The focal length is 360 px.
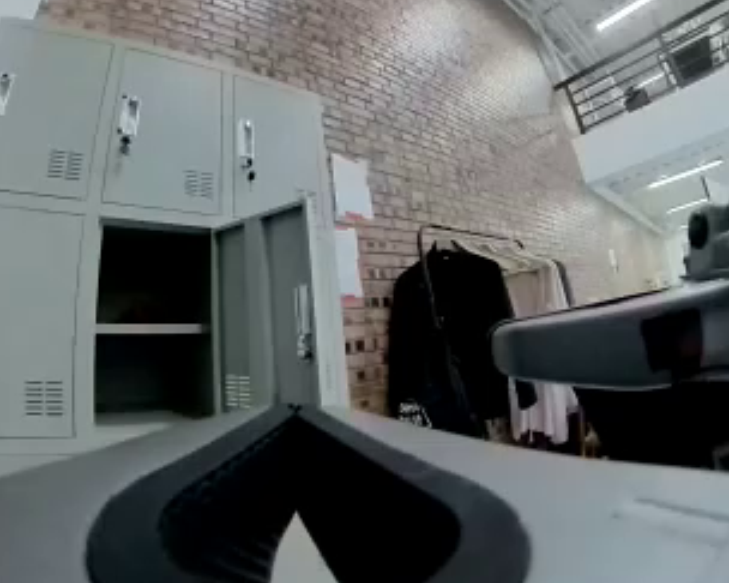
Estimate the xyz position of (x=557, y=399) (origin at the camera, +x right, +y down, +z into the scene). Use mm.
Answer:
(1006, 573, 1863)

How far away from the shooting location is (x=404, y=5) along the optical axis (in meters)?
2.220

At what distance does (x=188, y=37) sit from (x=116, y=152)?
931mm

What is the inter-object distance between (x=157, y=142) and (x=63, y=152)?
0.204 meters

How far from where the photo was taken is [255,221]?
674 millimetres

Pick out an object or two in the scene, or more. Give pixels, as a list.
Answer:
- balcony rail (684, 49)

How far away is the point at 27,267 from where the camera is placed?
0.468 m

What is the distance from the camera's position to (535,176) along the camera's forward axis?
3.029m

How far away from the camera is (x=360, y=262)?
154.4cm

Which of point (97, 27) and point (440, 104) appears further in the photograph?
point (440, 104)

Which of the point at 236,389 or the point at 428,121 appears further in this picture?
the point at 428,121

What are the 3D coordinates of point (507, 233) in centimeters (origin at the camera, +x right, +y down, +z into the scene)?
(98.5, -37.0, 247.1)

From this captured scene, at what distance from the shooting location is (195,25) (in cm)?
114.0

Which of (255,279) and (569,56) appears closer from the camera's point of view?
(255,279)

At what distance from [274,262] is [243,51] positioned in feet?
3.965

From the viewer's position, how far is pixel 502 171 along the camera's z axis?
259.9cm

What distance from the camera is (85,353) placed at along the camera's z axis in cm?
53.0

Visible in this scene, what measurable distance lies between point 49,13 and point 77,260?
44.49 inches
